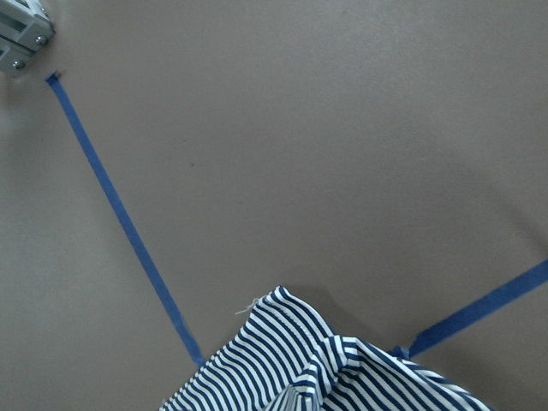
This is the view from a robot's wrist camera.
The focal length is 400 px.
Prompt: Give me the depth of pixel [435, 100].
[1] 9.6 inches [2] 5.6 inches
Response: 1

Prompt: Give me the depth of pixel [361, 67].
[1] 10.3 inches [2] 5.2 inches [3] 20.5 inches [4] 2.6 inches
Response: 1

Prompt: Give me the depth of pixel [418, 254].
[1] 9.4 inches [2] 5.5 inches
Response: 1

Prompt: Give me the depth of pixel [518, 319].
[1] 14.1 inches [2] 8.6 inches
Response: 2

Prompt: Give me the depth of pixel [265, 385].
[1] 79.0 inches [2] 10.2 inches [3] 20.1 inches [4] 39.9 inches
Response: 2

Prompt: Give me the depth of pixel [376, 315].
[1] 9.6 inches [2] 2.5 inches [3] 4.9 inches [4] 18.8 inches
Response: 1

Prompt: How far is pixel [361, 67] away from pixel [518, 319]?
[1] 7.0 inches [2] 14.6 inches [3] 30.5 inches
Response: 1

